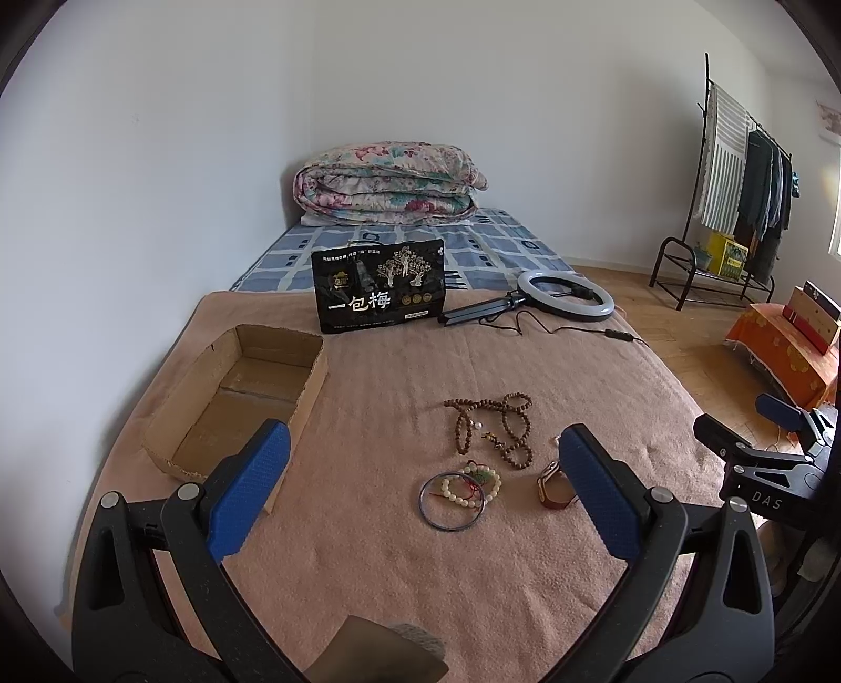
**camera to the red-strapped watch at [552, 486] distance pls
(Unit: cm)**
32.7 centimetres

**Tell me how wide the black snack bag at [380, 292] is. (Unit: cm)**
14.9 centimetres

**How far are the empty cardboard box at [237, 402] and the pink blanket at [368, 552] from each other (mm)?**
275 millimetres

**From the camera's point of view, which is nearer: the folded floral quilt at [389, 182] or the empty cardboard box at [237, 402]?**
The empty cardboard box

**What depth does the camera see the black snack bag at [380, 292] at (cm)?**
56.8 centimetres

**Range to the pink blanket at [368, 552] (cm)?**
26.1 centimetres

